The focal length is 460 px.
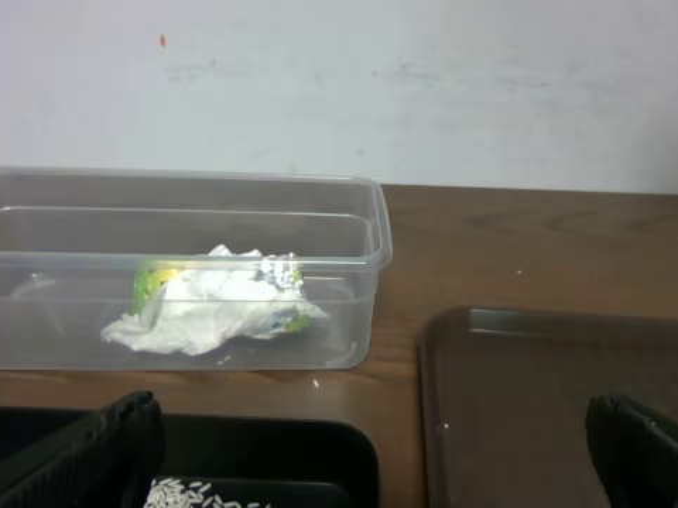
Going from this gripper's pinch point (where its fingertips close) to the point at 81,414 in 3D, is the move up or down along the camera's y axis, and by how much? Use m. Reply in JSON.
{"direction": "down", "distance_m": 0.049}

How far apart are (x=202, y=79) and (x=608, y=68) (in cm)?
49.8

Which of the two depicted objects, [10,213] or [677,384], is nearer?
[677,384]

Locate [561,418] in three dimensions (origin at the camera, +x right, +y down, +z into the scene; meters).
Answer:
(0.147, 0.109, 0.291)

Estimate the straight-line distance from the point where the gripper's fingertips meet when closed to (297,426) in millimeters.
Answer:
158

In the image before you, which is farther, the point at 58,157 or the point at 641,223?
the point at 58,157

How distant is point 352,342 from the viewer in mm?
320

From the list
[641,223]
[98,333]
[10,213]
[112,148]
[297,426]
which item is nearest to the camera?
[297,426]

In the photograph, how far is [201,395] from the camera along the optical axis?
0.311 meters

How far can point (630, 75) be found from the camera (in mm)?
547

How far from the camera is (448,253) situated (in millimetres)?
476

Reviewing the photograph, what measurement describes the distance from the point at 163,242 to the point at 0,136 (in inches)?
13.87

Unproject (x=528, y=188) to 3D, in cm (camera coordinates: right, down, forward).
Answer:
(26.8, -9.2, 62.5)

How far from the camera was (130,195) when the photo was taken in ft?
1.275

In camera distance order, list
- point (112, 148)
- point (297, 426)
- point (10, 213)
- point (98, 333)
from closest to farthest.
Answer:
point (297, 426)
point (98, 333)
point (10, 213)
point (112, 148)

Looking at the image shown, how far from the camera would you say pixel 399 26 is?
1.726 ft

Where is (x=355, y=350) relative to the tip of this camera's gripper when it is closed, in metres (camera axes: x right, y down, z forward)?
(0.005, 0.035, 0.230)

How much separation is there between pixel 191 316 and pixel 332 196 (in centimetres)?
14.8

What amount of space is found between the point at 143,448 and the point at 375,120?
536mm

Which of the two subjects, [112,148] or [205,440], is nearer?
[205,440]

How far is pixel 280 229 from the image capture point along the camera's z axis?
0.398 metres

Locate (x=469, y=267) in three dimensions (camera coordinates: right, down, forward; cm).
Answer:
(13.2, 1.4, 45.2)

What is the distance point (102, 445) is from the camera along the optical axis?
83mm

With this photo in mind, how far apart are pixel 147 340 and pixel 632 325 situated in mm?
381

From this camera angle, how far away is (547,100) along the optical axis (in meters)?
0.565

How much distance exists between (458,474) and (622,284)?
0.289 metres

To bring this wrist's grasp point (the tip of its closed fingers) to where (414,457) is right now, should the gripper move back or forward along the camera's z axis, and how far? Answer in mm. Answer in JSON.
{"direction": "forward", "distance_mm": 176}
